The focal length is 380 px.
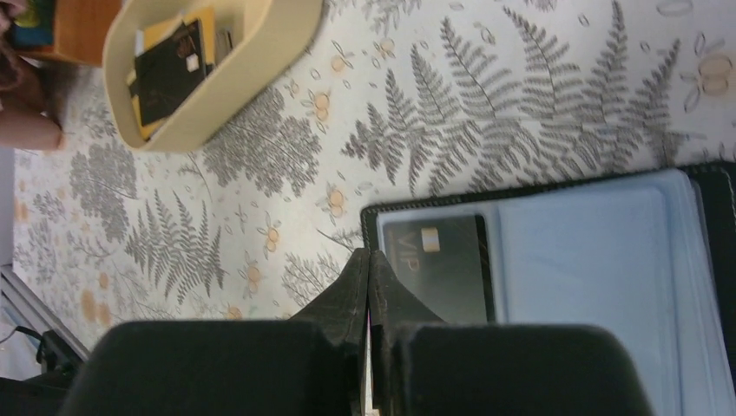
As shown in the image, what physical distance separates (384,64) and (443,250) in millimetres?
105

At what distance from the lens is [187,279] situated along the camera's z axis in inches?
12.46

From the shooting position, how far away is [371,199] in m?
0.213

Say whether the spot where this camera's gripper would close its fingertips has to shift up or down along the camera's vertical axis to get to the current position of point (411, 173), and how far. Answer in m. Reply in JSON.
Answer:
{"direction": "up", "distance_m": 0.039}

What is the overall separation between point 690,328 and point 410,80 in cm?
16.1

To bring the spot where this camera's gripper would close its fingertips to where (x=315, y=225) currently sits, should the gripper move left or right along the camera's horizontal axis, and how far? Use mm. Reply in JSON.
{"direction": "left", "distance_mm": 34}

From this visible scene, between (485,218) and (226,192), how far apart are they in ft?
0.639

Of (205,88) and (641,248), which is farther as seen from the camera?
(205,88)

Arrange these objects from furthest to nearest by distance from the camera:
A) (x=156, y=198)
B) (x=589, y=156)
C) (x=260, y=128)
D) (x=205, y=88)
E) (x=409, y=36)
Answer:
(x=156, y=198)
(x=260, y=128)
(x=205, y=88)
(x=409, y=36)
(x=589, y=156)

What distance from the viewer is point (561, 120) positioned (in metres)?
0.159

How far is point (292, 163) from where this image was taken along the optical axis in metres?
0.244

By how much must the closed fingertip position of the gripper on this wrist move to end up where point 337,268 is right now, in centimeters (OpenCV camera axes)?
(-2.0, 1.6, 8.0)

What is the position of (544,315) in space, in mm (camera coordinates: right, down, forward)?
(74, 44, 160)

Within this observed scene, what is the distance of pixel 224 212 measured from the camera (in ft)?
0.933

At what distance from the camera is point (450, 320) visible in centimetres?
18.2

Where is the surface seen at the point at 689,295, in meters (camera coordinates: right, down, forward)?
(0.120, 0.031, 0.140)

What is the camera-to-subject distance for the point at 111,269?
392mm

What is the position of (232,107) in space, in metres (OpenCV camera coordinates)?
(-0.094, -0.070, 0.251)

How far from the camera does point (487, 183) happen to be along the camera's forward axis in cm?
17.8

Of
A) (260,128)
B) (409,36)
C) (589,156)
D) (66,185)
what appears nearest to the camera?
(589,156)

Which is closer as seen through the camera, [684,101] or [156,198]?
[684,101]

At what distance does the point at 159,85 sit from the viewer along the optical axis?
26.5 cm

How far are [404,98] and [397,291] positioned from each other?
12.9 centimetres

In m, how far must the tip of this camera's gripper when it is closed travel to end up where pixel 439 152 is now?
0.073

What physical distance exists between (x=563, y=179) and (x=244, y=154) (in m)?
0.206

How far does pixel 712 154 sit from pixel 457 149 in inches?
3.77

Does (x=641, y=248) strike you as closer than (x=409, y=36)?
Yes
